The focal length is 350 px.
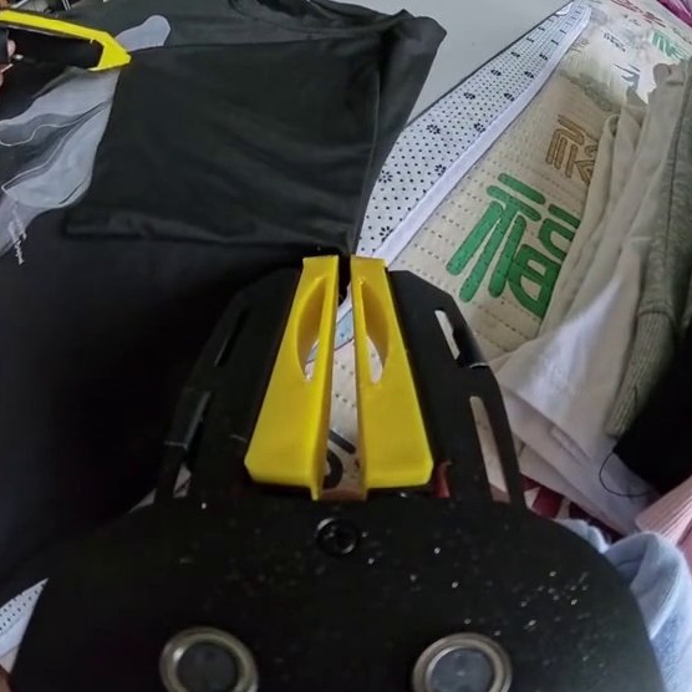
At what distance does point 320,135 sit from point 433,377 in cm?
18.7

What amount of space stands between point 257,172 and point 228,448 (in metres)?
0.175

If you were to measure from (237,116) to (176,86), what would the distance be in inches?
2.88

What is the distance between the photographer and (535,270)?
20.0 cm

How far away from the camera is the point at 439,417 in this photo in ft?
0.237

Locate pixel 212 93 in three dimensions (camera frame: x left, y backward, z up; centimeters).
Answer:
(10.2, -20.3, 18.2)

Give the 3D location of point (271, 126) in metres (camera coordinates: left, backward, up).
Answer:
(0.050, -0.197, 0.142)

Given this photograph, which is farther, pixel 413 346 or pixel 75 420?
pixel 75 420

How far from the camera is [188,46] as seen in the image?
0.726 ft

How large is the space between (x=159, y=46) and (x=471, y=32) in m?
0.331

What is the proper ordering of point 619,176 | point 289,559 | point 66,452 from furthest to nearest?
point 619,176 → point 66,452 → point 289,559

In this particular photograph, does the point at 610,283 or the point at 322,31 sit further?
the point at 322,31

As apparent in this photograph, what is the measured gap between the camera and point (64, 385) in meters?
0.149

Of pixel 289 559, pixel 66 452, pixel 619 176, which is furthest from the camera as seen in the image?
pixel 619 176

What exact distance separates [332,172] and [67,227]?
0.172 meters

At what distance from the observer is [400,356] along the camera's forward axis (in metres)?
0.083

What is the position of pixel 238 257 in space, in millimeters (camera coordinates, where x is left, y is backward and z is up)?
(57, -176, 45)

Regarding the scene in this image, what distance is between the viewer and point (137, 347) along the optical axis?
0.524 ft

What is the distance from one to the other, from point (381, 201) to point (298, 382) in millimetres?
155

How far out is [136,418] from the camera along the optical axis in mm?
154

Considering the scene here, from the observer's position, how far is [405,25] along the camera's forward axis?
0.687 ft

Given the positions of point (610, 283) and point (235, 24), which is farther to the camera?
point (235, 24)

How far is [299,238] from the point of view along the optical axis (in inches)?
7.09
